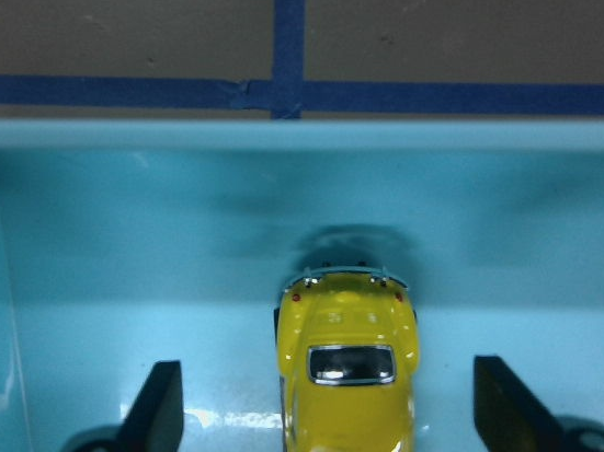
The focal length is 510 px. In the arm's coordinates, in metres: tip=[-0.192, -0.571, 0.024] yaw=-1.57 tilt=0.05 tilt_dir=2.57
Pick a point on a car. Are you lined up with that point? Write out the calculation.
Car: at (344, 320)
Going straight down, the gripper lands at: (324, 372)
Gap right in the image ≈ 0.006 m
Gap up in the image ≈ 0.018 m
Image right, in the arm's axes = (cos(yaw), sin(yaw)) = (cos(-1.57), sin(-1.57)) = (0.001, -1.000)
Image up, in the arm's axes = (-sin(yaw), cos(yaw)) = (1.000, 0.001)
Move = gap right × image right + gap up × image up = 0.006 × (0.001, -1.000) + 0.018 × (1.000, 0.001) = (0.018, -0.006) m
Target = tip + move = (-0.192, -0.571) + (0.018, -0.006) = (-0.174, -0.577) m
Length of the move = √(0.018² + (-0.006)²) = 0.019 m
Lined up (within 0.02 m)? 0.019 < 0.02, so yes
